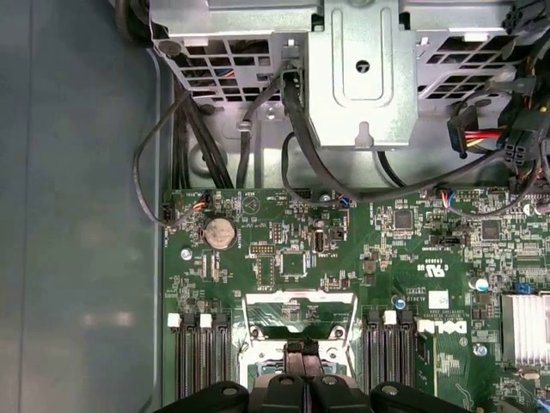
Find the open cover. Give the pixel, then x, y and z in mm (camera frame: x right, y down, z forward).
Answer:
(301, 298), at (18, 58, 227)

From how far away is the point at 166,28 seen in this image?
0.523 ft

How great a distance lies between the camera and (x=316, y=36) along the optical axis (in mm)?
152

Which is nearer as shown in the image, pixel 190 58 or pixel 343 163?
pixel 190 58

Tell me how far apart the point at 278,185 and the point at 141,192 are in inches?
3.73

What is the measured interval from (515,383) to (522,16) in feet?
0.709

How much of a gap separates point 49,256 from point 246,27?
12.8 cm

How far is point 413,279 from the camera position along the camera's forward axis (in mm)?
226

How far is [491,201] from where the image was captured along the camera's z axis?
22.6 centimetres

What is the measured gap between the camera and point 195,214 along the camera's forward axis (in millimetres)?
233

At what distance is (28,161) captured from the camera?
0.117m

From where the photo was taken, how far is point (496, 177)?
0.242 meters

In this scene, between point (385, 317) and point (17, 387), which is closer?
point (17, 387)

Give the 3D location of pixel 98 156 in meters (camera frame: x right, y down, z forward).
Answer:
(-0.083, -0.026, 0.161)

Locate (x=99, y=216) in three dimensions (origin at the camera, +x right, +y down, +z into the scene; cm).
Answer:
(-8.3, 0.2, 16.1)

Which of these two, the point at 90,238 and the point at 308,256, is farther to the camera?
the point at 308,256

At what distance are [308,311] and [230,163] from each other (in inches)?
4.61

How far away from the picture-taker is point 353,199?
8.17 inches
